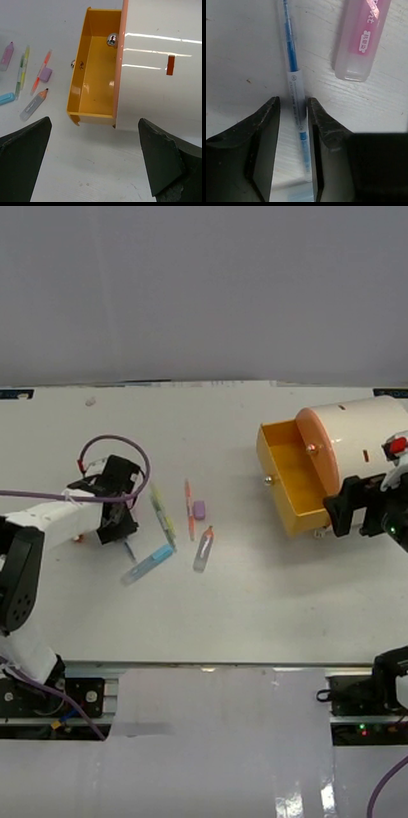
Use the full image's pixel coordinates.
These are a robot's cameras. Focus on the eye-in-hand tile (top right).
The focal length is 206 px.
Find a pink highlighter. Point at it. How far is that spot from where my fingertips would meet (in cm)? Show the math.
Where the fingertips would meet: pixel (293, 101), depth ≈ 14.9 cm
Pink highlighter: pixel (371, 13), depth ≈ 11.6 cm
Forward = object depth − fingertip depth = 11.6 − 14.9 = -3.3 cm
Right of the fingertips ≈ 4.5 cm
Down from the fingertips ≈ -5.3 cm
Distance = √(forward² + right² + down²) = √((-3.3)² + 4.5² + (-5.3)²) = 7.7 cm
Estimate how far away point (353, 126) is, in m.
0.16
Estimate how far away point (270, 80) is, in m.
0.14
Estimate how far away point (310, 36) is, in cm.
13.3
